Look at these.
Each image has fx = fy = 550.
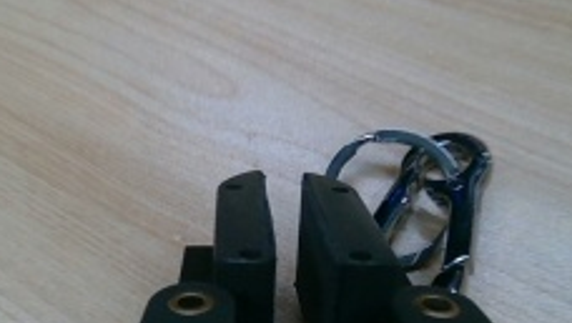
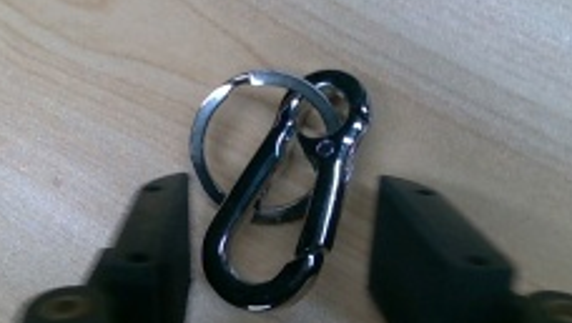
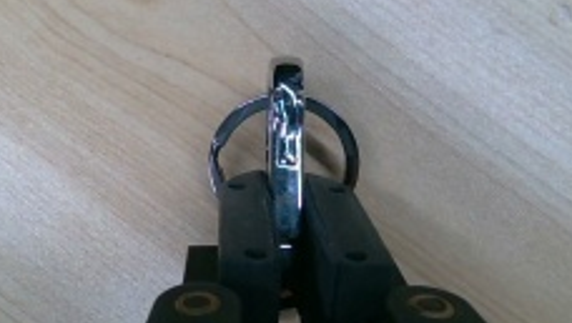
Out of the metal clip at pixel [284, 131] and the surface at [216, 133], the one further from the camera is the surface at [216, 133].
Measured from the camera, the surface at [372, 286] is 7.5 centimetres away.
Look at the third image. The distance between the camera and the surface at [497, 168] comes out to 11.8 centimetres.
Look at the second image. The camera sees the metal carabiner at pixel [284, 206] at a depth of 11.1 centimetres.
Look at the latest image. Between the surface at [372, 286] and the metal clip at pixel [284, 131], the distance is 3.1 centimetres.
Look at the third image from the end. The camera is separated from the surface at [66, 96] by 14.4 centimetres.
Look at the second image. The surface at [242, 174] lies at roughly 11.0 centimetres from the camera.
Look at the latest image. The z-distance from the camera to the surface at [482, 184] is 11.8 centimetres.
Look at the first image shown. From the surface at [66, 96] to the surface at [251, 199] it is 7.8 centimetres.
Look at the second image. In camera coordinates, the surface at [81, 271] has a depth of 11.5 centimetres.
